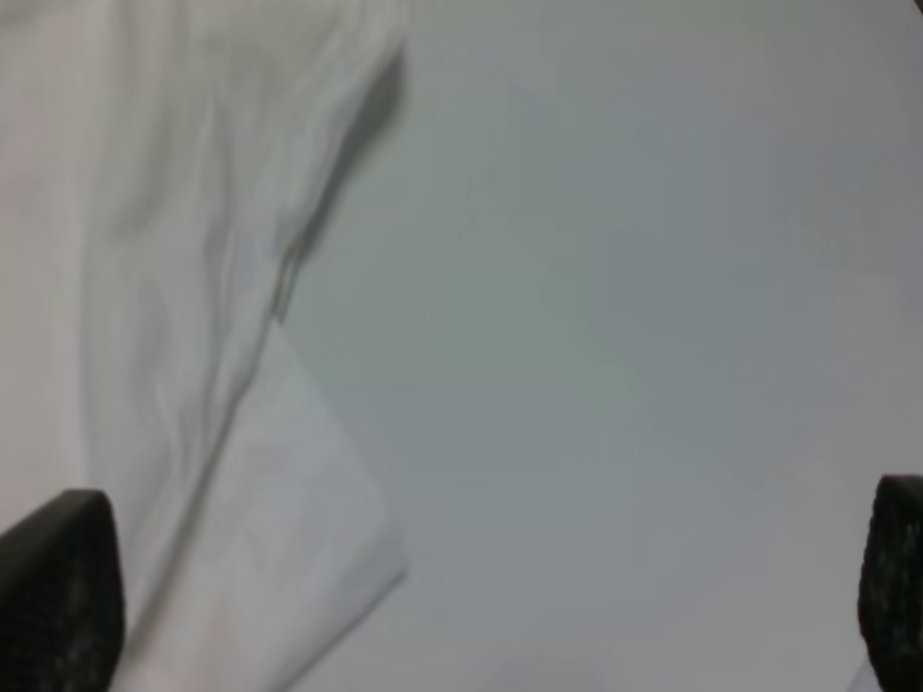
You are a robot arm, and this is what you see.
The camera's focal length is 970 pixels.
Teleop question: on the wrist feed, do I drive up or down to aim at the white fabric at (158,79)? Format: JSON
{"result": "up"}

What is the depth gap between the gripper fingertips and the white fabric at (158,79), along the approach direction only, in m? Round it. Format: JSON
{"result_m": 0.17}

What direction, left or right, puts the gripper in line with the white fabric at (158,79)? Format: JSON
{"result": "left"}

